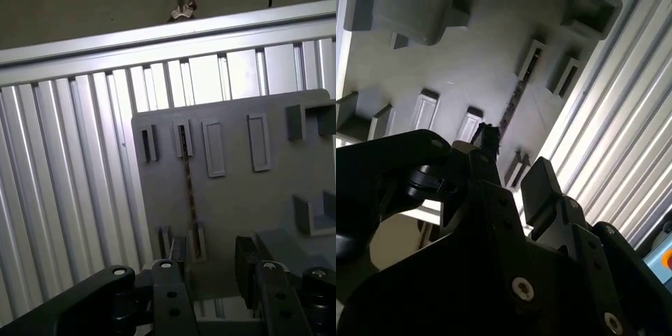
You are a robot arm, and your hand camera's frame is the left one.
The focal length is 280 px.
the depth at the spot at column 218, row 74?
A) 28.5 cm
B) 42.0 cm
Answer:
A
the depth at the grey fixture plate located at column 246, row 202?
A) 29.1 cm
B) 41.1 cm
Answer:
A
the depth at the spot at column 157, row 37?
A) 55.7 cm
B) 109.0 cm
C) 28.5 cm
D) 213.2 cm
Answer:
C
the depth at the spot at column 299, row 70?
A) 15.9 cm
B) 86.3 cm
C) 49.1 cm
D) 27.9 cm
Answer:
D
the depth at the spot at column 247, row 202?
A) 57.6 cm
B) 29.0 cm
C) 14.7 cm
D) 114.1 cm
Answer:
B
